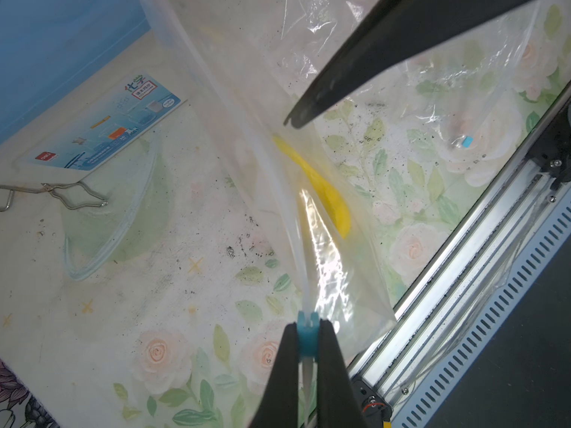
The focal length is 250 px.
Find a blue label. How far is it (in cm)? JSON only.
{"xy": [106, 126], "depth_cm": 34.8}
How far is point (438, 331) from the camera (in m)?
0.379
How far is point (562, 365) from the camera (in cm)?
37.0
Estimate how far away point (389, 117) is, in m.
0.404
